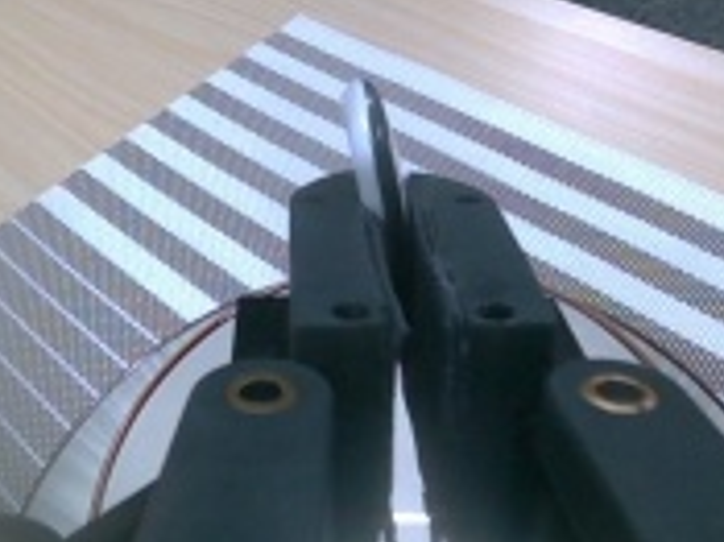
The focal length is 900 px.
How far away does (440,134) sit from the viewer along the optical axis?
34.4 centimetres

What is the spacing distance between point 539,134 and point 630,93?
1.67 inches

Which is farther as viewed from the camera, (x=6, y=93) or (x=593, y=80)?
(x=6, y=93)

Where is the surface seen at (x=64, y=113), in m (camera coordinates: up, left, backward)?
(0.069, 0.131, -0.382)

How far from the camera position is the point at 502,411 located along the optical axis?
0.08 metres

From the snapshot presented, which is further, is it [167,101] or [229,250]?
[167,101]

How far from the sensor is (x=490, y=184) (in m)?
0.32

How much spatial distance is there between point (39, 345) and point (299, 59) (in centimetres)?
16.8

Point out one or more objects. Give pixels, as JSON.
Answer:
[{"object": "white spoon", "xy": [370, 138]}]

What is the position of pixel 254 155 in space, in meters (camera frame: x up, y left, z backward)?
(0.046, 0.042, -0.348)

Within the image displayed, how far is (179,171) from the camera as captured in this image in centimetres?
34.7

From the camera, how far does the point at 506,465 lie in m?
0.08

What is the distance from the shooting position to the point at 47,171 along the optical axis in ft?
1.17

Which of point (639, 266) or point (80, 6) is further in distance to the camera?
point (80, 6)

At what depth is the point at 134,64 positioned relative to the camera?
401mm

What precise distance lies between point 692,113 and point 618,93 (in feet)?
0.09

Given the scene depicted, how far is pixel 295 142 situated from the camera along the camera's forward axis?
35.1 centimetres

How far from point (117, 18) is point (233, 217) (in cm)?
16.3
